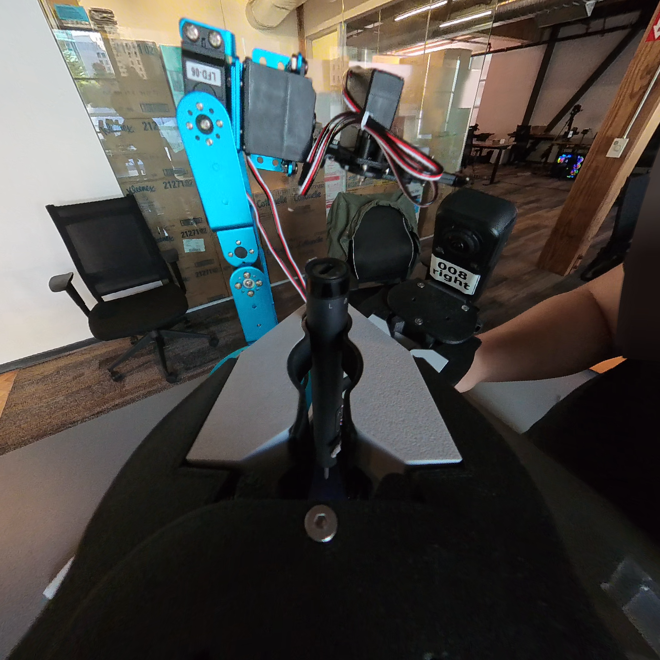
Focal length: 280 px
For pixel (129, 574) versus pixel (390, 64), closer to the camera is pixel (129, 574).
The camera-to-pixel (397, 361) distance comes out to 0.094 m.
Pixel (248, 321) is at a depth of 0.209 m.
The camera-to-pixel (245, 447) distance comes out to 0.067 m.
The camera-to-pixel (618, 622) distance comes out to 0.198 m.
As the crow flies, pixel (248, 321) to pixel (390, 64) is 3.323 m.
